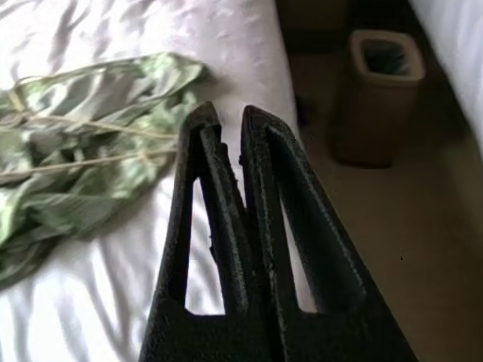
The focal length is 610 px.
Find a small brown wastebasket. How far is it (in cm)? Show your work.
Position in the image: (384, 64)
Opposite edges: (361, 166), (392, 32)
Size in the image = sqrt((392 - 361)^2 + (166 - 32)^2) = 138 px
Real size: about 37.4 cm
Distance from the camera = focal length * real size / size in the image = 610 * 37.4 / 138 = 165.3 cm
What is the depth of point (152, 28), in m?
1.03
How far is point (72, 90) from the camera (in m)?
0.84
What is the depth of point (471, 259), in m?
1.49
